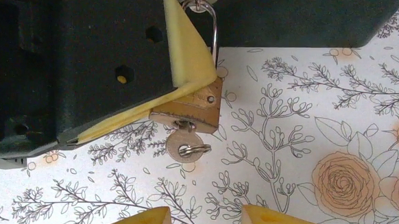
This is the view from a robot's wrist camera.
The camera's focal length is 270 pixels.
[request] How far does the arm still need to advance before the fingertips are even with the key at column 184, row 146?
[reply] Roughly 3.0 centimetres.
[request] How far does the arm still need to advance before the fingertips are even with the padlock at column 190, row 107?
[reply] Roughly 3.3 centimetres.
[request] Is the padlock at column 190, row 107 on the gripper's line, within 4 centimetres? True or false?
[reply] true
